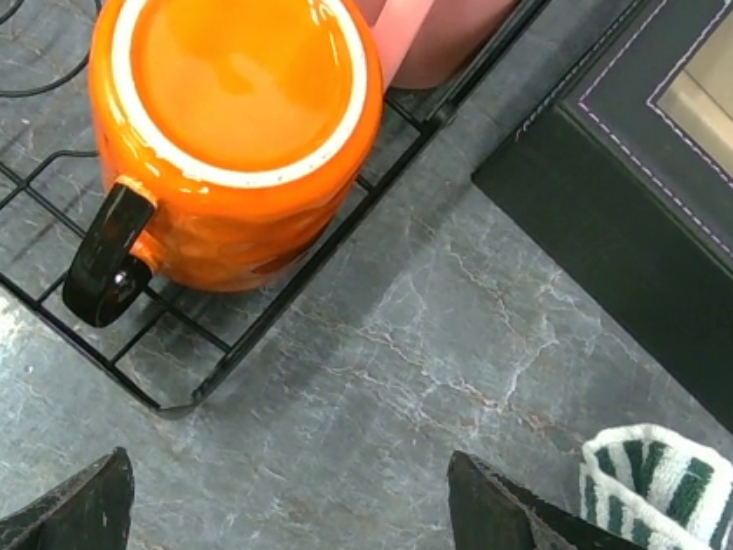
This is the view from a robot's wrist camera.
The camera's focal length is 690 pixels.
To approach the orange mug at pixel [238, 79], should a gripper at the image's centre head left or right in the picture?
Left

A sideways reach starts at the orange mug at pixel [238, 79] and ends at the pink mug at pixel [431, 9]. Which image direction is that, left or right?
Right

